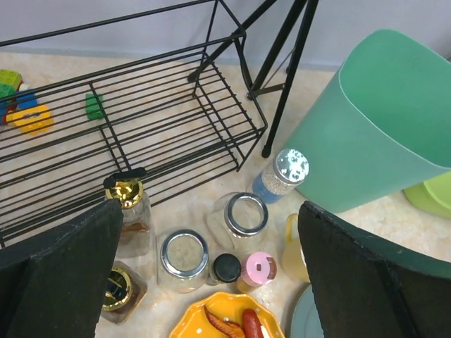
**Question:** If the arm must stay on the far side of the pink lid at (258, 267) from the gold cap at (128, 190), which side of the pink lid at (258, 267) should it be on, left or right?
**Answer:** right

**Question:** In image terms, which way, right or left, should the gripper shift to go from the sausage at (251, 322) over to the gold cap at (128, 190)?
**Answer:** left

**Question:** If the camera fired its flash, would the gold cap at (128, 190) catch less of that light than the pink lid at (258, 267)?
**Answer:** no

